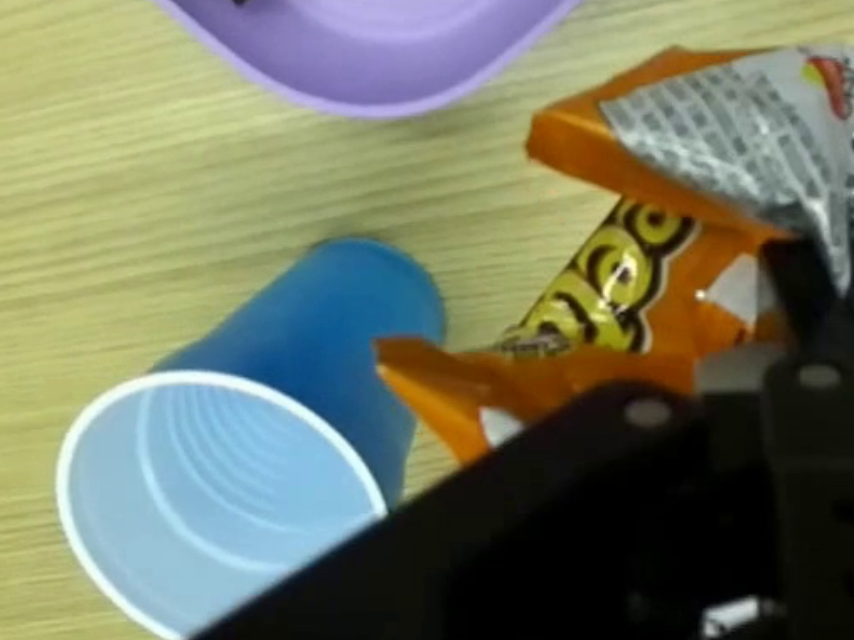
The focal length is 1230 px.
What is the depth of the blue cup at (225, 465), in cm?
37.4
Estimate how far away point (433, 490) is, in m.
0.110
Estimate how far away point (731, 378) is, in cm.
15.2
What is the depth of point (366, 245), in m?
0.427
